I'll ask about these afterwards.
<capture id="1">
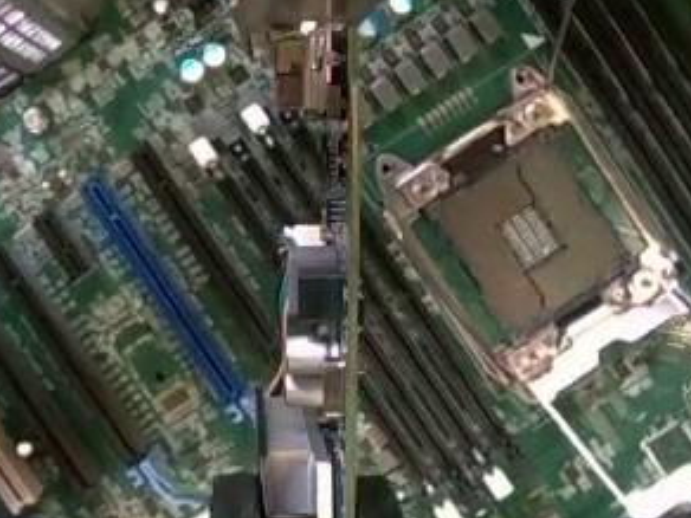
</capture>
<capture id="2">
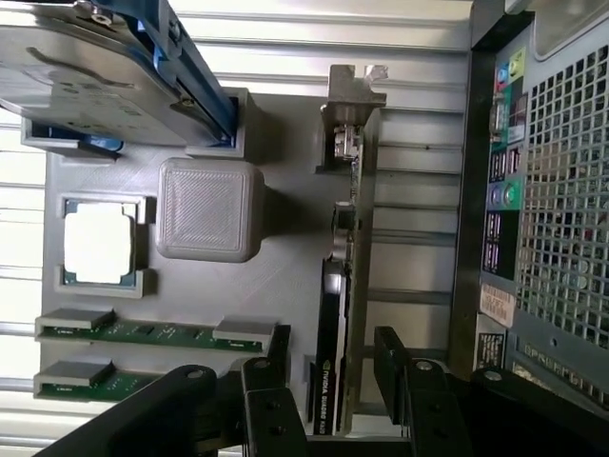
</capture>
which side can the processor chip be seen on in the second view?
Left
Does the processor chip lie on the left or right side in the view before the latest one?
Right
